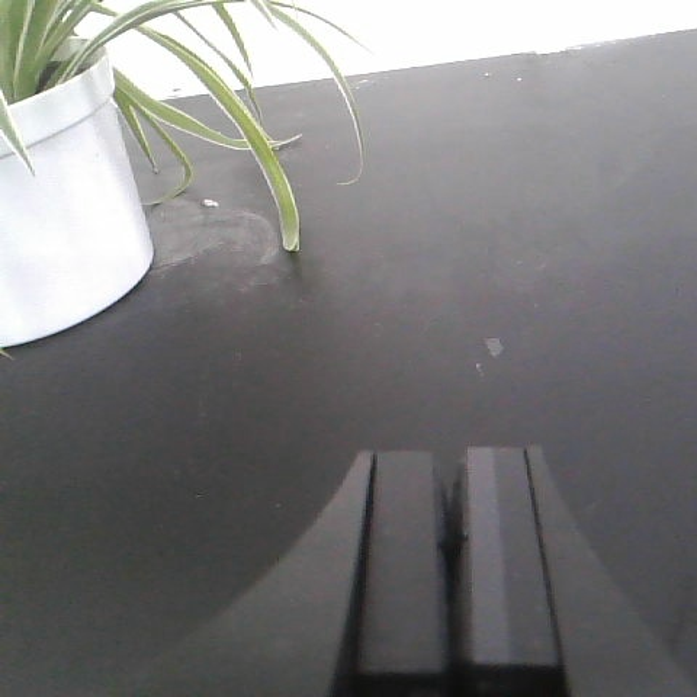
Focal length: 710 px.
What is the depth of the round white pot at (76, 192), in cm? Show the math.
Real size ≈ 14.0 cm
Opposite edges: (76, 76), (76, 323)
Apparent size = 323 − 76 = 247 px
Depth = focal length × real size / apparent size = 710 × 14.0 / 247 = 40.2 cm
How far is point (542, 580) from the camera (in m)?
0.086
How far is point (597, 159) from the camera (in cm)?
51.2
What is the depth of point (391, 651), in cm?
7.8
